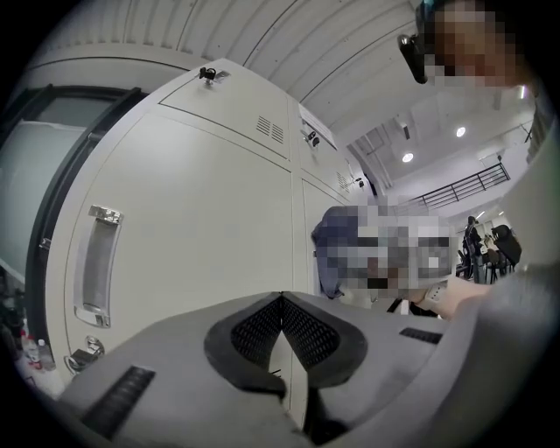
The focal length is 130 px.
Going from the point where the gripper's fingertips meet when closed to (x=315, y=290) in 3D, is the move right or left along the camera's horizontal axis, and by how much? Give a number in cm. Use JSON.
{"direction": "right", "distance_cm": 4.9}

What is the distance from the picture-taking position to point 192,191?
5.12 inches

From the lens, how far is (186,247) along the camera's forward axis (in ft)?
0.370

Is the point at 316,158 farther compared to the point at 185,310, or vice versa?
the point at 316,158

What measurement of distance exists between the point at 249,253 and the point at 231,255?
23mm

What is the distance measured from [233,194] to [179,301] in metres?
0.132

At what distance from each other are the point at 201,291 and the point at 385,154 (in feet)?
18.634

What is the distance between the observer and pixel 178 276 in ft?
0.328

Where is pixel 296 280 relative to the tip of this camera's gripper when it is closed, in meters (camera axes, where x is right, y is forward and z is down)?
(0.015, 0.071, 0.029)

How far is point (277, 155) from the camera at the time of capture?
24.0 centimetres

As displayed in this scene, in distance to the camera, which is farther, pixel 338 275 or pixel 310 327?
pixel 338 275

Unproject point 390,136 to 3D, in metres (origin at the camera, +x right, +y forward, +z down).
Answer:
(3.537, 3.040, -2.794)

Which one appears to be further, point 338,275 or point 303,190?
point 303,190

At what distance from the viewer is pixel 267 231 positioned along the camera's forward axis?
176 millimetres

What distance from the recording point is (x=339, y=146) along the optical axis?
572mm

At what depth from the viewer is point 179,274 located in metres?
0.101

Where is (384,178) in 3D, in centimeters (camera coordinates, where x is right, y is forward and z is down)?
(409.4, 425.6, -180.2)

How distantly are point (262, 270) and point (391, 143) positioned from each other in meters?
5.531

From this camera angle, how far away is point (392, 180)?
4258mm

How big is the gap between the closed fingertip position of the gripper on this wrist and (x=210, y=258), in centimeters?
8.3

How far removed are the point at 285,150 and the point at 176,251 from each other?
0.265m

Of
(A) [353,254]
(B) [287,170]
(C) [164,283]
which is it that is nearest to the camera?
(C) [164,283]

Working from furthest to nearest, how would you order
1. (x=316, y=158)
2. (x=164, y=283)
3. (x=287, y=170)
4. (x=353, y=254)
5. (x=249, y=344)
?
(x=316, y=158)
(x=287, y=170)
(x=353, y=254)
(x=164, y=283)
(x=249, y=344)

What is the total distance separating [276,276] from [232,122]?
0.872 ft

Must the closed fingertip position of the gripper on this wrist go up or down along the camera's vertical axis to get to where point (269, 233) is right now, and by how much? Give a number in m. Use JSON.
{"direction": "up", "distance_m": 0.041}

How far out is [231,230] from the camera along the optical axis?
0.480 ft

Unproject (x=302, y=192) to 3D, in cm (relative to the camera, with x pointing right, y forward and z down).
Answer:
(4.2, 25.0, -6.2)
